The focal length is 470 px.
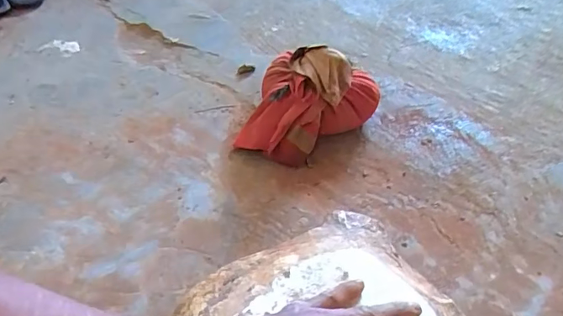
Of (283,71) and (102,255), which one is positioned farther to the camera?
(283,71)

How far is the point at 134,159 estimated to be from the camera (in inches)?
26.51

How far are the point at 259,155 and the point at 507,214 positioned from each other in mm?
338

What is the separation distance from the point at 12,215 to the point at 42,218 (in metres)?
0.041

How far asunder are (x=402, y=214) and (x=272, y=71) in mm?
292

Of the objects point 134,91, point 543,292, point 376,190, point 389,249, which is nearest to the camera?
point 389,249

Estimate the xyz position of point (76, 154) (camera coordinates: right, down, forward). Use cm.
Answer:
(-29.8, -0.6, 67.9)

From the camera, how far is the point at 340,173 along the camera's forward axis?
2.129 feet

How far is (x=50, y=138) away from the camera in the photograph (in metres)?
0.706

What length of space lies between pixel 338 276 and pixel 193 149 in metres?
0.358

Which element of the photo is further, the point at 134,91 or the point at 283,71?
the point at 134,91

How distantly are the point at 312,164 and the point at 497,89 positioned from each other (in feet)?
1.154

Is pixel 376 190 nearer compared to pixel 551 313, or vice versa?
pixel 551 313

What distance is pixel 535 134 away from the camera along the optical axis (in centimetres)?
69.2

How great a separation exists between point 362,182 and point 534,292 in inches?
9.39

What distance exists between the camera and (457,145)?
2.230 feet

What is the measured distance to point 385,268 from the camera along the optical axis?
0.423 metres

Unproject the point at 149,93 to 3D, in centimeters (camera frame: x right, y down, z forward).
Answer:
(-22.0, -10.8, 78.1)

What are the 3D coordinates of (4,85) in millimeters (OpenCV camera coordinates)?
(-481, -126, 809)

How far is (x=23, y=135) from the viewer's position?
27.92 inches

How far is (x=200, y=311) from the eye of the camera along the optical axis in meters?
0.388

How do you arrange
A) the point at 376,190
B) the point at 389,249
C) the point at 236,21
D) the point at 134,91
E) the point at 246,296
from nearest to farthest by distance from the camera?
the point at 246,296 → the point at 389,249 → the point at 376,190 → the point at 134,91 → the point at 236,21

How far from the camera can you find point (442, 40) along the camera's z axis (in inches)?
34.53
